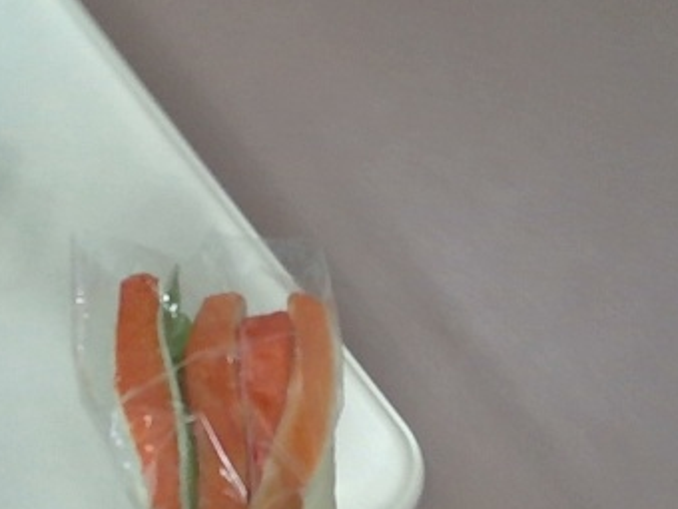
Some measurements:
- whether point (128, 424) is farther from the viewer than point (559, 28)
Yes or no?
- No.
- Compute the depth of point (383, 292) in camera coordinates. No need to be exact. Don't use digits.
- Thirty-eight centimetres.
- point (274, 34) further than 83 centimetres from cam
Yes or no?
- No.
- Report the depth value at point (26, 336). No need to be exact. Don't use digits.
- Thirty-seven centimetres.
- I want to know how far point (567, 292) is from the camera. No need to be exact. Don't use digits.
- Thirty-eight centimetres.
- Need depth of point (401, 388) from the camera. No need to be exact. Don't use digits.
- Thirty-eight centimetres.
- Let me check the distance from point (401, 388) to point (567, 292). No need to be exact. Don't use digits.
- Nine centimetres.
